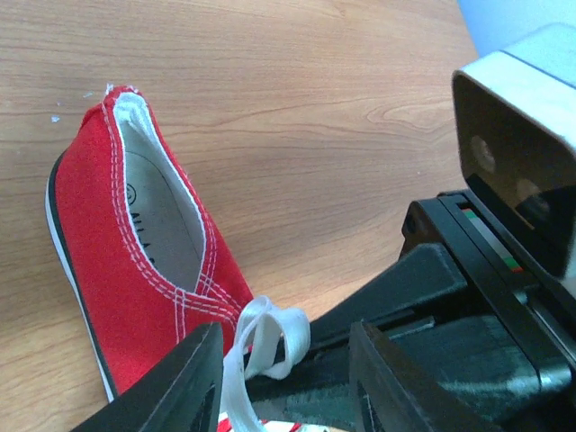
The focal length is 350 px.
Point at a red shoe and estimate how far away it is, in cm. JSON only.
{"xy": [153, 272], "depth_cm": 13.6}
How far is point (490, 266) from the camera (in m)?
0.108
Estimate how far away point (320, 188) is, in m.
0.283
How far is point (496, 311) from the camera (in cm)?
9.5
